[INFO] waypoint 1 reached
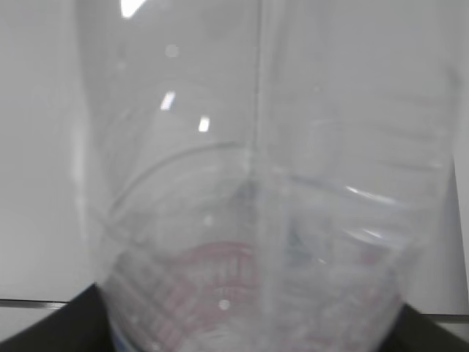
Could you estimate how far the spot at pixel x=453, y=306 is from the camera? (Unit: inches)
12.4
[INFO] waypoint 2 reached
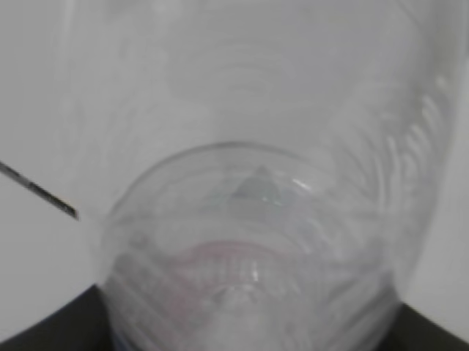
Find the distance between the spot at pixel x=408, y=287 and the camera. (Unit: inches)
11.2
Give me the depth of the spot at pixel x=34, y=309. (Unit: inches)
10.9
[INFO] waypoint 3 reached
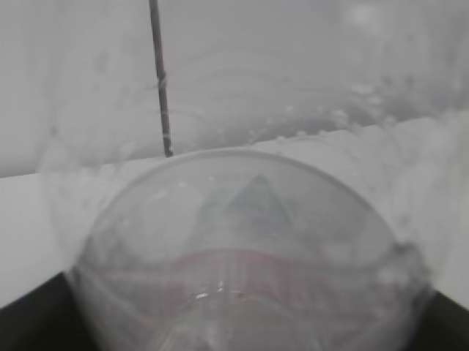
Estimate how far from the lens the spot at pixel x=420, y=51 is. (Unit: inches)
15.5
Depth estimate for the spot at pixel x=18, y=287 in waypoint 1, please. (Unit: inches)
11.2
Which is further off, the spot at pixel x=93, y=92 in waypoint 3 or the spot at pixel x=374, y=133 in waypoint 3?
spot at pixel x=374, y=133 in waypoint 3
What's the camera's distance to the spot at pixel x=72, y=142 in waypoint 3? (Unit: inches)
12.6
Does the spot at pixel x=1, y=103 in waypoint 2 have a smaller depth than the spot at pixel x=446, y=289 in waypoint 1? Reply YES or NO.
YES
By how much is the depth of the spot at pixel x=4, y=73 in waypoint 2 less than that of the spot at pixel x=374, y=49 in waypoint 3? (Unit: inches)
4.2
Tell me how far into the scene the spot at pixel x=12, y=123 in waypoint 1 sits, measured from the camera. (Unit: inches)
11.7
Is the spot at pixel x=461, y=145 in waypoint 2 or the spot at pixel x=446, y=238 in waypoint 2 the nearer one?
spot at pixel x=446, y=238 in waypoint 2
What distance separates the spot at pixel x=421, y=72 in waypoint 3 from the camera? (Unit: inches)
16.1
